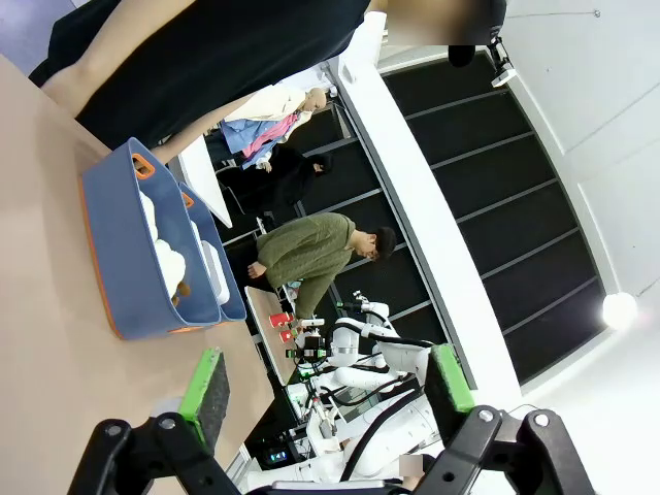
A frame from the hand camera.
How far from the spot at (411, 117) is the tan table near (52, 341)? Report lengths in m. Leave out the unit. 5.91
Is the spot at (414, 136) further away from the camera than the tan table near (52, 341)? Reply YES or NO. YES.
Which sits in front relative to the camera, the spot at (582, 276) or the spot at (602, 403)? spot at (602, 403)
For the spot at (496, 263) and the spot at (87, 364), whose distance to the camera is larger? spot at (496, 263)
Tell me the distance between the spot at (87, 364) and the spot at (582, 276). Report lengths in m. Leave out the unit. 6.67
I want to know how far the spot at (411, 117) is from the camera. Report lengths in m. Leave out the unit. 5.53
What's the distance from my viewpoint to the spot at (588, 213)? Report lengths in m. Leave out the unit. 5.09
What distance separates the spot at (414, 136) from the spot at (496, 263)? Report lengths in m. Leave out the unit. 2.32
